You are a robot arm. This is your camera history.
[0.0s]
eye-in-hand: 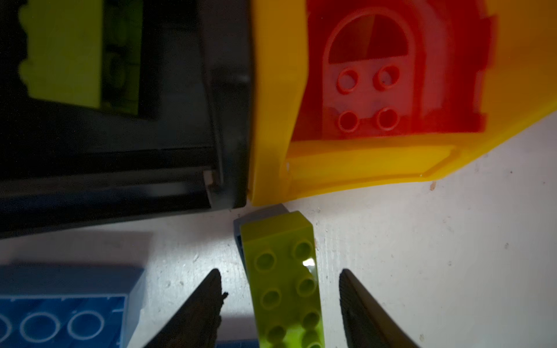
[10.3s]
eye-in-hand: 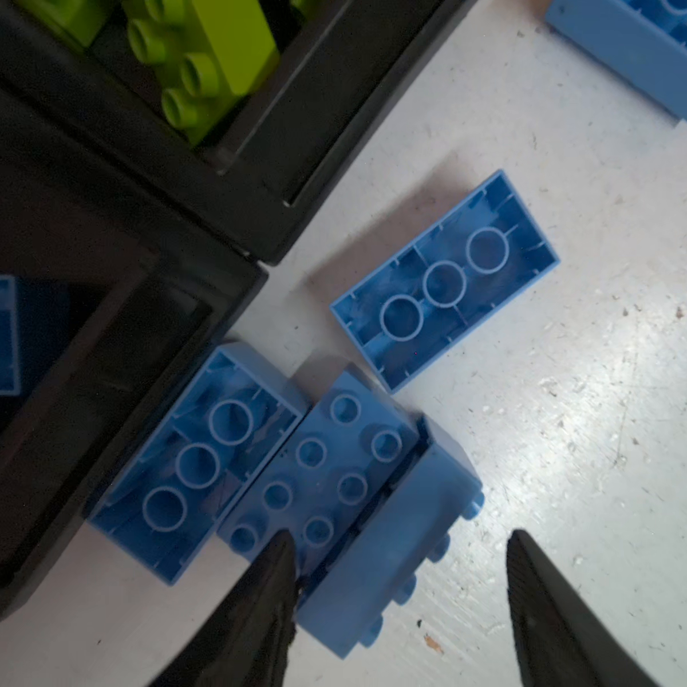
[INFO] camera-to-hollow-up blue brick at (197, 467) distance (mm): 118
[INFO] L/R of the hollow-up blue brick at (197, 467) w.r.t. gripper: left
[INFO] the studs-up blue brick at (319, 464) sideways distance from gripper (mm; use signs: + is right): -23
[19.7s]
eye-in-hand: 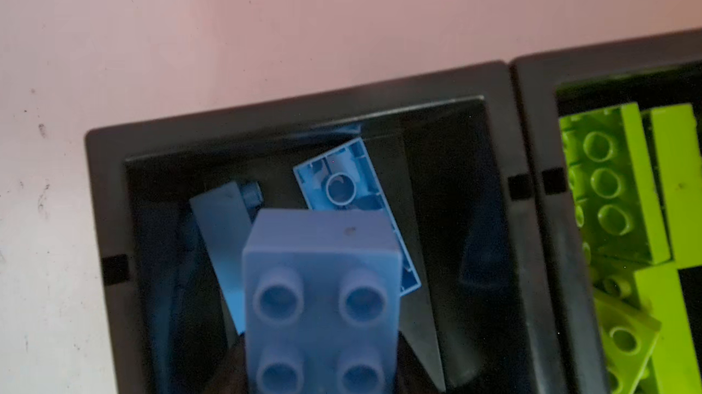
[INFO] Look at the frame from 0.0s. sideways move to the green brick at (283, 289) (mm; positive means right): +2
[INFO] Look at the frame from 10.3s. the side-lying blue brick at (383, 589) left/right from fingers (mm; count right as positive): -4
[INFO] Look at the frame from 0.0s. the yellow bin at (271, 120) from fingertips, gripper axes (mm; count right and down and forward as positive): (-1, -77, -14)
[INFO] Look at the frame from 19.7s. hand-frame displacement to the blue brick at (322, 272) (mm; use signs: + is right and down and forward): (+1, -33, -6)
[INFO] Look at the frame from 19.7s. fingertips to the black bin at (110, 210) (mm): 65
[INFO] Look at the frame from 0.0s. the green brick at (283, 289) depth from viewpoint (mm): 84
